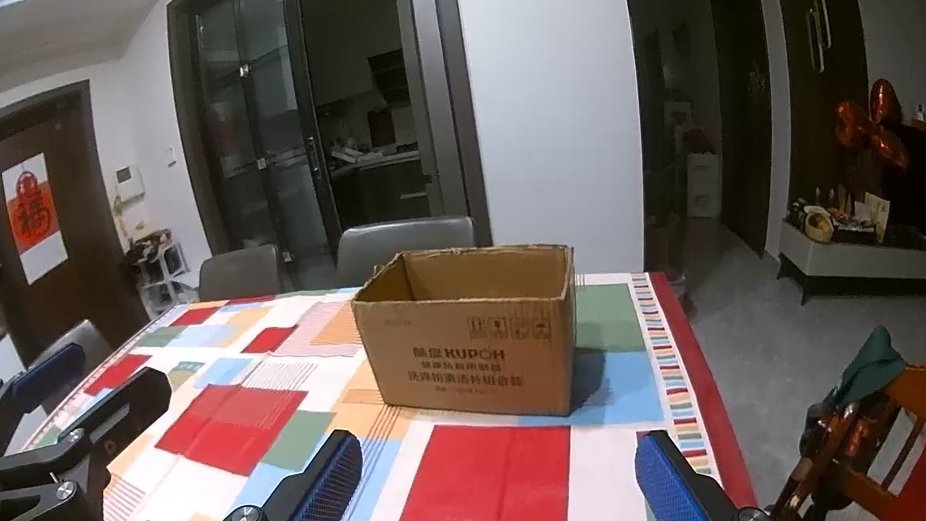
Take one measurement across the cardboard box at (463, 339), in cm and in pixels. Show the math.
True size ≈ 20.7 cm
Opposite edges: (463, 249), (463, 410)
Size in pixels = 410 - 249 = 161 px
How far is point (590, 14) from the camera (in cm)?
106.8
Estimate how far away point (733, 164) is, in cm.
268.5
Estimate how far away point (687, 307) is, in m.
1.93
